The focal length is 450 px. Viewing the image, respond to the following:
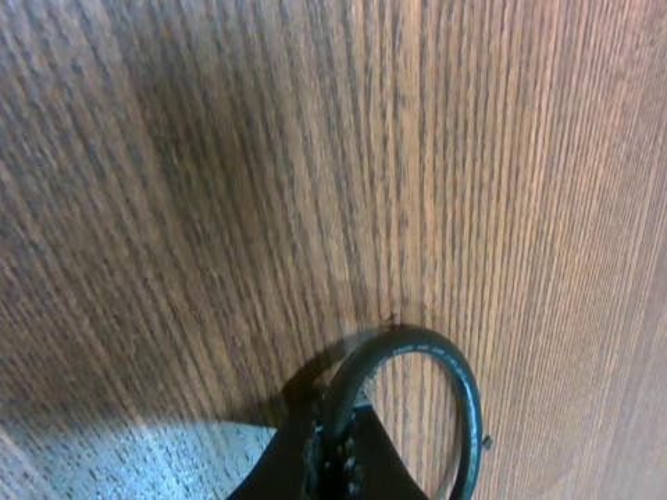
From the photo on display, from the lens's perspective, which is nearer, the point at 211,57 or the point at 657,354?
the point at 211,57

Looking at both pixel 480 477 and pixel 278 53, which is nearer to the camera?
pixel 278 53

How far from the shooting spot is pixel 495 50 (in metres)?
0.089

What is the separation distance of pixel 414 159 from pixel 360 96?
1.8 centimetres

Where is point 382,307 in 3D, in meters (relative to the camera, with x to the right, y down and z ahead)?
(0.011, 0.013, 0.100)

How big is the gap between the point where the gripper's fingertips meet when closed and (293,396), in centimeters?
0.8

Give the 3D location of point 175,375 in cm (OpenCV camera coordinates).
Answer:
(-2.8, 2.2, 7.9)

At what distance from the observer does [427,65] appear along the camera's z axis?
8.2 cm

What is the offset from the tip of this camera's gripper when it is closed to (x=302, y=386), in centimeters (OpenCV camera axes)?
(-0.6, -0.5, 0.1)

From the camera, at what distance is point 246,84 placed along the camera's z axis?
0.219ft

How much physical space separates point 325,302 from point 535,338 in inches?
3.29

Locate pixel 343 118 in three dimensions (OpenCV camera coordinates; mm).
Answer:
(2, -22, 77)

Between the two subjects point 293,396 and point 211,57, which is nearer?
point 211,57

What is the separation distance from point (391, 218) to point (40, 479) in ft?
0.251

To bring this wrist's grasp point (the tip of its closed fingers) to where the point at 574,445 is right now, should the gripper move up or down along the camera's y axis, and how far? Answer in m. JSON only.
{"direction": "down", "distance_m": 0.051}

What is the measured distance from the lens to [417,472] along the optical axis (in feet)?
0.433

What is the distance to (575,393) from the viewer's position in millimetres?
174

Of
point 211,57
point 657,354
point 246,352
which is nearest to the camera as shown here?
point 211,57

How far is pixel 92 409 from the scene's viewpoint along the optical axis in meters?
0.073

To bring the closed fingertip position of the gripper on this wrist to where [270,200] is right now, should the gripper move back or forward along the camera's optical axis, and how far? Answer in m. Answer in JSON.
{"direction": "back", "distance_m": 0.019}

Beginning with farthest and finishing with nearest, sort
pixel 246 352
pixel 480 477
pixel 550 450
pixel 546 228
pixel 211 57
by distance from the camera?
pixel 550 450
pixel 480 477
pixel 546 228
pixel 246 352
pixel 211 57

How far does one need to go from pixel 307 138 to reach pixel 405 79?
0.022 m

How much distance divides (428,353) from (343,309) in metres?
0.028

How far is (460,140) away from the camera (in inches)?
3.67

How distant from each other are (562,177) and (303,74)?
0.079 metres

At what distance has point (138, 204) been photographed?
65 mm

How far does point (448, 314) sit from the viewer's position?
4.44 inches
